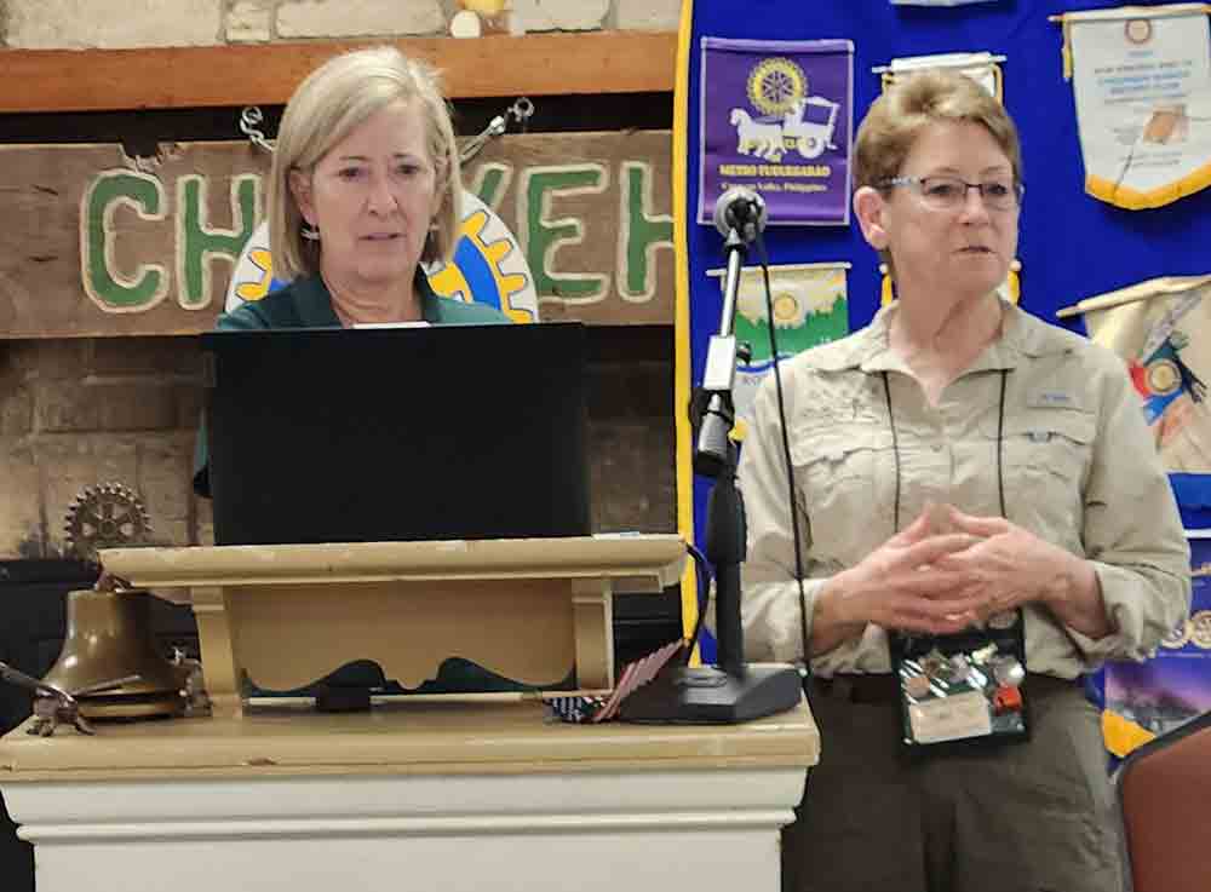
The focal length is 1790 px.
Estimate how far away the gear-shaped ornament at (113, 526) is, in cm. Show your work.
Edges: (62, 524), (151, 524)
Actual size ≈ 17.3 cm
Size in the image = 151 - 62 = 89 px
Distance = focal length · actual size / size in the image = 1790 · 17.3 / 89 = 347.9 cm
